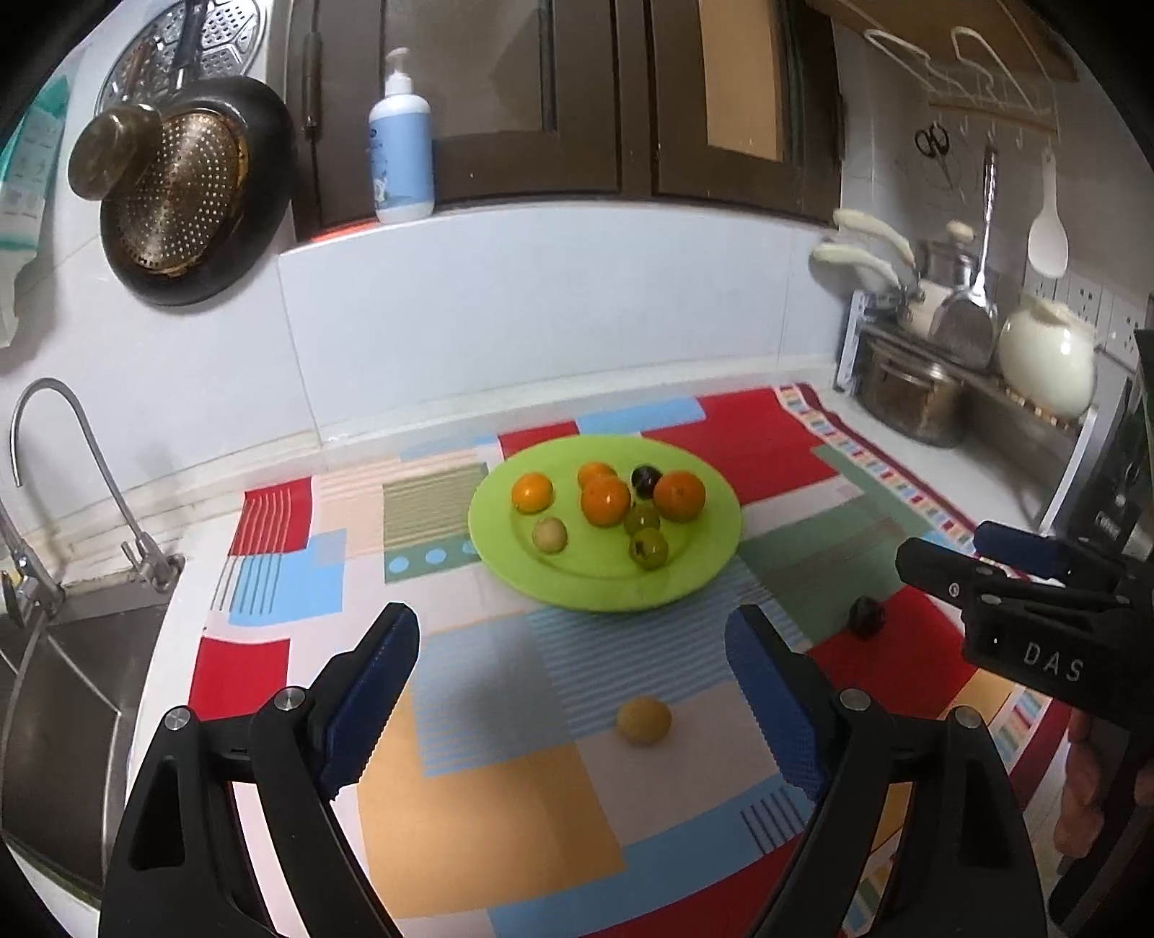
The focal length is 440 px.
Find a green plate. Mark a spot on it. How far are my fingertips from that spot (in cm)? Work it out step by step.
Where the fingertips would meet: at (571, 604), depth ≈ 13.1 cm
Green plate: at (710, 553), depth ≈ 30.7 cm
Forward = object depth - fingertip depth = 30.7 - 13.1 = 17.6 cm
Right of the fingertips ≈ 10.0 cm
Down from the fingertips ≈ 1.1 cm
Distance = √(forward² + right² + down²) = √(17.6² + 10.0² + 1.1²) = 20.3 cm
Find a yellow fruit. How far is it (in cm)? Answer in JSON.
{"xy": [642, 720], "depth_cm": 20.2}
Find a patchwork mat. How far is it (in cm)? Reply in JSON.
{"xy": [491, 816], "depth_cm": 17.6}
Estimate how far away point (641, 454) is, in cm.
41.9
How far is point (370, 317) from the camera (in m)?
0.36
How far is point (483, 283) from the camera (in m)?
0.38
